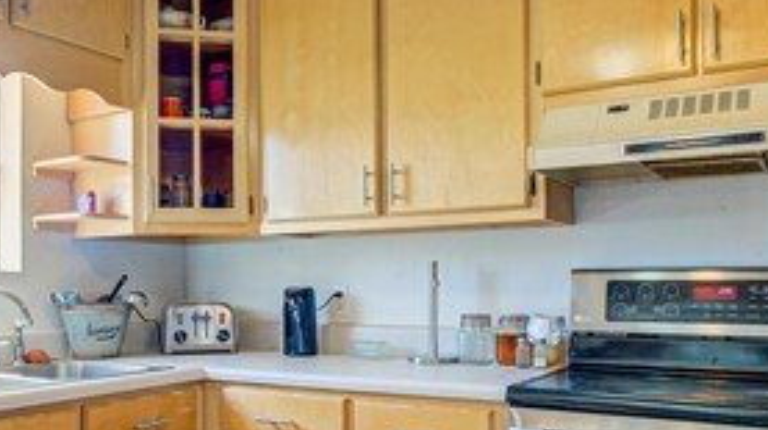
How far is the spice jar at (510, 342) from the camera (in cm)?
268.9
